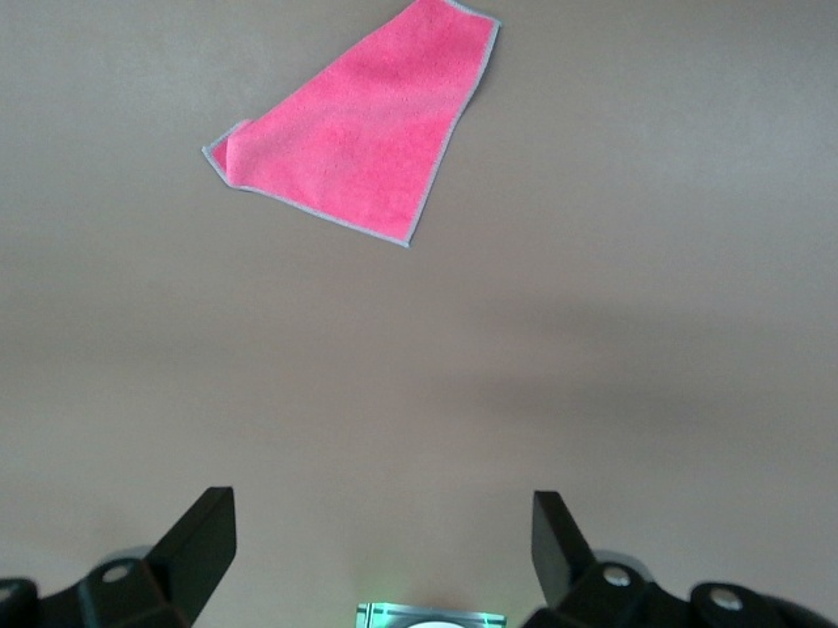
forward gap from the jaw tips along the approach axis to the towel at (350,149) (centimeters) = 35.6
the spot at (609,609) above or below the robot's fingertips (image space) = below
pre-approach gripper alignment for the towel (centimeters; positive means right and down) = (-5.6, -18.3)
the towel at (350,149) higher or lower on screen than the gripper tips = higher
